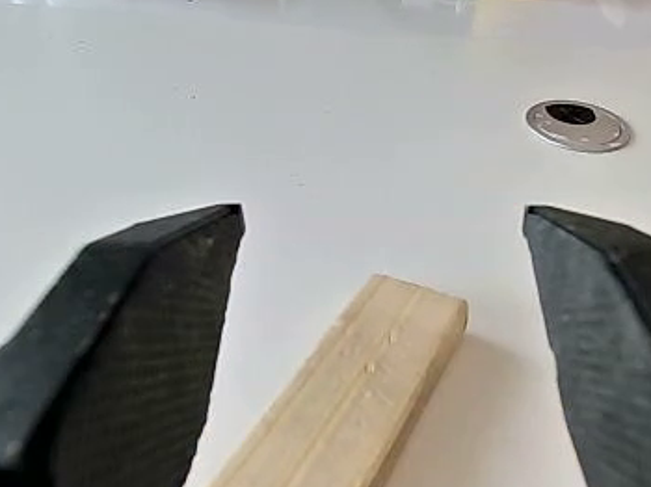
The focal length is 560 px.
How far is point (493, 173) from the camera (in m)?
0.284
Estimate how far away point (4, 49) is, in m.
0.383
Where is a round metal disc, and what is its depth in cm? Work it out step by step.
Location: (577, 125)
Edge pixels: (527, 113), (630, 139)
Apparent span = sqrt((630 - 527)**2 + (139 - 113)**2) = 106 px
Physical span ~ 5.8 cm
Depth = focal length * physical span / apparent span = 560 * 5.8 / 106 = 30.6 cm
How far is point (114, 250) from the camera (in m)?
0.072
